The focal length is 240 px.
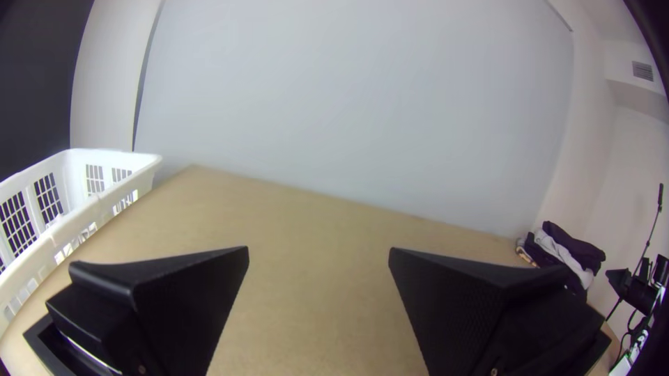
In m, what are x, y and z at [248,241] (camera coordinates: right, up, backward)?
(-0.093, -0.066, -0.311)

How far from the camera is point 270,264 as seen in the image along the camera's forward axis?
0.921 feet

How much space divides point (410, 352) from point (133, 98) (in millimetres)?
1082

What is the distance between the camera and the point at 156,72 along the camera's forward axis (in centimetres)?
64.3

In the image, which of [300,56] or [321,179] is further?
[321,179]

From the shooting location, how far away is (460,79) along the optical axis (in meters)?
0.636

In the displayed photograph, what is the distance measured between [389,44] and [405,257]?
2.394 ft

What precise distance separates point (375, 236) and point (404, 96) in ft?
1.587

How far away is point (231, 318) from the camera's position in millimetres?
191

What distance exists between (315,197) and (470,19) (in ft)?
2.711

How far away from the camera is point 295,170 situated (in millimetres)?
765

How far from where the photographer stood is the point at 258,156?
751mm

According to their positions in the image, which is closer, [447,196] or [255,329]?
[255,329]

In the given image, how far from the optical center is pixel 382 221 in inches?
19.05

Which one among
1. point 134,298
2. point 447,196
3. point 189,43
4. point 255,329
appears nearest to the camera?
point 134,298

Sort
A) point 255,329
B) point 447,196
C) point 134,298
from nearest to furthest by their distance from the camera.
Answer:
point 134,298 < point 255,329 < point 447,196

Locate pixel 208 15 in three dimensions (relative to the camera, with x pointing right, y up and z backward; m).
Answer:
(-0.366, 0.591, -0.577)

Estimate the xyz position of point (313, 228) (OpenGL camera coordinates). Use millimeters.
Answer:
(-7, -59, -388)

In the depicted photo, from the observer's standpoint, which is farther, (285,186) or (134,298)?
(285,186)

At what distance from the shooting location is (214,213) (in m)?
0.348

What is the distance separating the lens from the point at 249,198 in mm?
426

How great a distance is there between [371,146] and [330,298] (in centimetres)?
56.8

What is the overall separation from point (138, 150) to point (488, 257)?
118.9cm
